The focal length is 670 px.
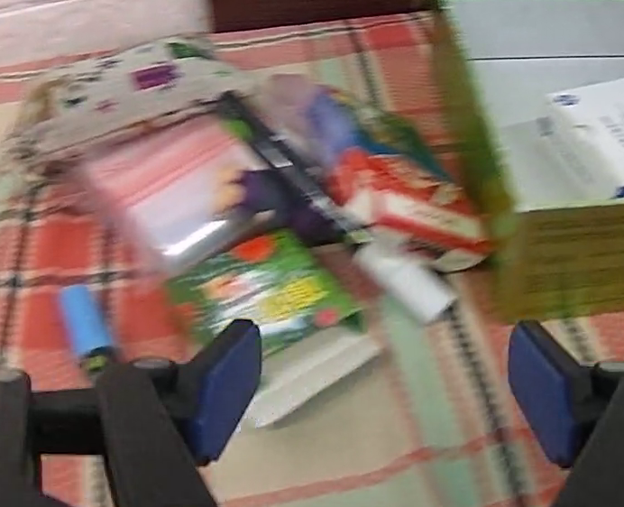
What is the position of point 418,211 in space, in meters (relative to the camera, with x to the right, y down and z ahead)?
(0.042, -0.017, 0.265)

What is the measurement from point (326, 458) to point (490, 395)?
0.215ft

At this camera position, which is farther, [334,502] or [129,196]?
[129,196]

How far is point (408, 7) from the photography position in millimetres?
485

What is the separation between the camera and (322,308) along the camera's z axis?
26.3cm

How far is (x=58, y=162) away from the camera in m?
0.34

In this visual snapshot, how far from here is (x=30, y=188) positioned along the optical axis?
359mm

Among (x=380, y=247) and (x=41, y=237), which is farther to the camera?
(x=41, y=237)

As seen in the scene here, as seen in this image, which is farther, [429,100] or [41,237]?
[429,100]

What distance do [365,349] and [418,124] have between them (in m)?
0.16

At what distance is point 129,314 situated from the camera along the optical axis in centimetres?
29.4

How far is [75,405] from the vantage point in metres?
0.10

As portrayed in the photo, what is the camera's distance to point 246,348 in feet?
0.43

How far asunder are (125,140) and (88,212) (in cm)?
4.5

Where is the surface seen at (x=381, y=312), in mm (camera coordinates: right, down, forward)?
(29, 25, 280)

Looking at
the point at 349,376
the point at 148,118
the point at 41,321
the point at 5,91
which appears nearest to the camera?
the point at 349,376

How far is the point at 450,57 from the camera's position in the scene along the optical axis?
33.1 cm

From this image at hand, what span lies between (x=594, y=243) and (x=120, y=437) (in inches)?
7.92

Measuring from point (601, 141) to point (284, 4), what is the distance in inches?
10.78

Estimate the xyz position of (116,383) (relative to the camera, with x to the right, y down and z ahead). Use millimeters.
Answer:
(-30, 20, 98)

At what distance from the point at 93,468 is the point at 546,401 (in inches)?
7.50

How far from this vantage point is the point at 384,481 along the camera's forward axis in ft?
0.74

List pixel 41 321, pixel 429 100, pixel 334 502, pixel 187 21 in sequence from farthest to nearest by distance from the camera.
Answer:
pixel 187 21 → pixel 429 100 → pixel 41 321 → pixel 334 502
